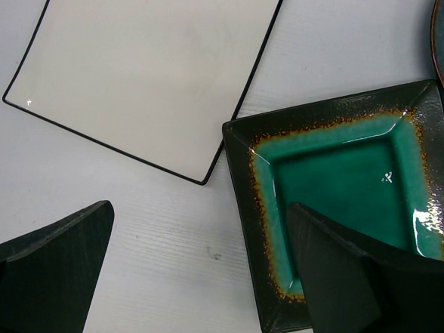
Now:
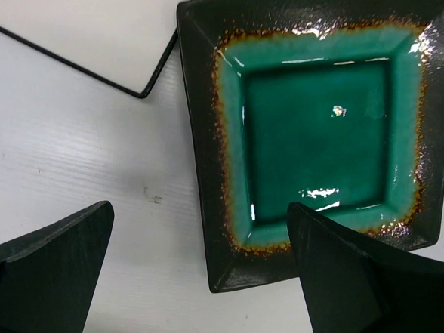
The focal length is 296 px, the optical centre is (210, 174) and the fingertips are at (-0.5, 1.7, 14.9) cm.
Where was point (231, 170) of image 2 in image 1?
[270, 231]
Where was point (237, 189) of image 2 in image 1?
[277, 246]
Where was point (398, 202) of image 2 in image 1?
[428, 254]
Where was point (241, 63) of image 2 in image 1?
[269, 154]
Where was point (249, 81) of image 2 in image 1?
[278, 166]
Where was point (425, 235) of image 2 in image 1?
out of view
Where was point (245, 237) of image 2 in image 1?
[288, 286]
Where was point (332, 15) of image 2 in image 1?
[331, 115]
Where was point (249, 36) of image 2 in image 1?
[273, 136]
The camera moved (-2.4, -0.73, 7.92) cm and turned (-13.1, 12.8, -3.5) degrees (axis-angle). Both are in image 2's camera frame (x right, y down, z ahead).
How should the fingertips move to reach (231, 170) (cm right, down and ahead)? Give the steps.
In image 1: (270, 231)
Lens distortion: small
With the camera's turn undone = (270, 231) rotated by (13.1, -12.8, 3.5) degrees = (201, 163)
Parallax in x = 201 − 231 = -30 px
Pixels from centre = 201 − 210 = -9 px
Depth = (focal length × move right − pixels from centre × move ahead) / parallax = (296 × (-2.4) − (-9) × 7.92) / (-30) = (-710.4 − (-71.28)) / (-30) = -639.12 / (-30) = 21.3 cm
Right of the camera = (x − centre x) × depth / focal length = (231 − 210) × 21.3 / 296 = 1.5 cm
Down from the camera = (y − centre y) × depth / focal length = (170 − 174) × 21.3 / 296 = -0.3 cm
Offset = (right, down, depth) − fingertips = (1.5, -0.3, 21.3) − (-0.5, 1.7, 14.9) = (2.0, -2.0, 6.4) cm
Would the fingertips close on that exact spot? no
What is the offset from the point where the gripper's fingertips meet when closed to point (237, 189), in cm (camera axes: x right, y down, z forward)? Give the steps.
In image 1: (277, 246)
Lens distortion: small
With the camera's turn undone = (277, 246) rotated by (13.1, -12.8, 3.5) degrees = (206, 178)
Parallax in x = 206 − 237 = -31 px
Pixels from centre = 206 − 210 = -4 px
Depth = (focal length × move right − pixels from centre × move ahead) / parallax = (296 × (-2.4) − (-4) × 7.92) / (-31) = (-710.4 − (-31.68)) / (-31) = -678.72 / (-31) = 21.9 cm
Right of the camera = (x − centre x) × depth / focal length = (237 − 210) × 21.9 / 296 = 2.0 cm
Down from the camera = (y − centre y) × depth / focal length = (189 − 174) × 21.9 / 296 = 1.1 cm
Offset = (right, down, depth) − fingertips = (2.0, 1.1, 21.9) − (-0.5, 1.7, 14.9) = (2.5, -0.6, 7.0) cm
Would the fingertips close on that exact spot? no
